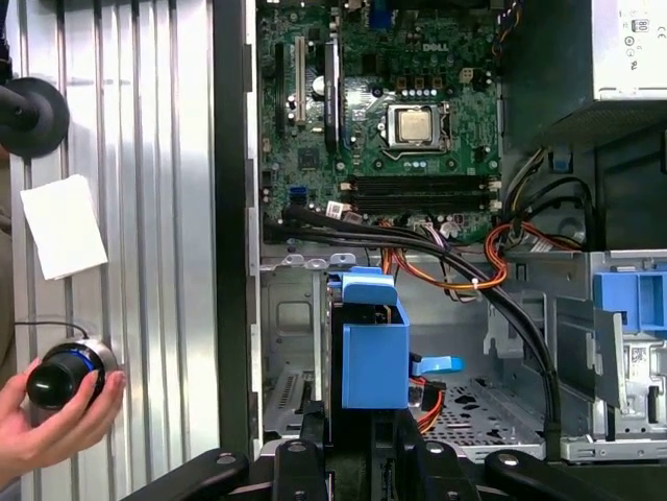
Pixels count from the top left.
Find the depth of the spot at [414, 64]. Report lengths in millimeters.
Roughly 421 millimeters.
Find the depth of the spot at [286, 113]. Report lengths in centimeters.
That's 41.7 centimeters.
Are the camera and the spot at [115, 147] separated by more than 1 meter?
no
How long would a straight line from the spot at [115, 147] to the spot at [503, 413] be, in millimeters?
The distance is about 460 millimeters.
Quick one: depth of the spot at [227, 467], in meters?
The spot at [227, 467] sits about 0.099 meters away.
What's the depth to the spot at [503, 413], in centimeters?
The camera is 34.9 centimeters from the spot at [503, 413].
